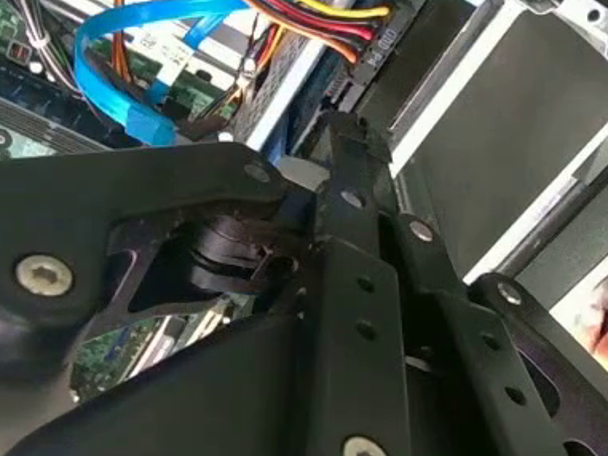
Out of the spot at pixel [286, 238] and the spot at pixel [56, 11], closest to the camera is the spot at pixel [286, 238].
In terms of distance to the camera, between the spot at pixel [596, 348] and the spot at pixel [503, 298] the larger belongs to the spot at pixel [596, 348].
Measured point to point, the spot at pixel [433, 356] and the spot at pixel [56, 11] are 11.3 inches apart.
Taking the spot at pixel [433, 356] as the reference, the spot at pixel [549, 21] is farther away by 6.3 inches.
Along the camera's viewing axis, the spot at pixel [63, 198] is 3.2 inches out.
